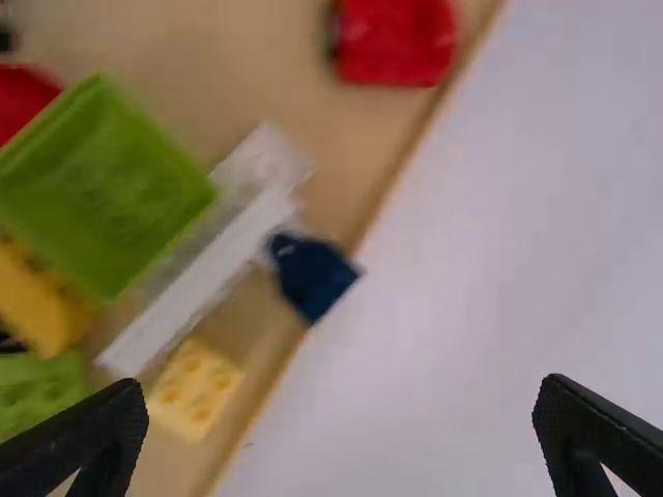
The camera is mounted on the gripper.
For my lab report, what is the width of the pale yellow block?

Looks like 3.3 cm.

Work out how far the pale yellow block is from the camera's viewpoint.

Its depth is about 18.6 cm.

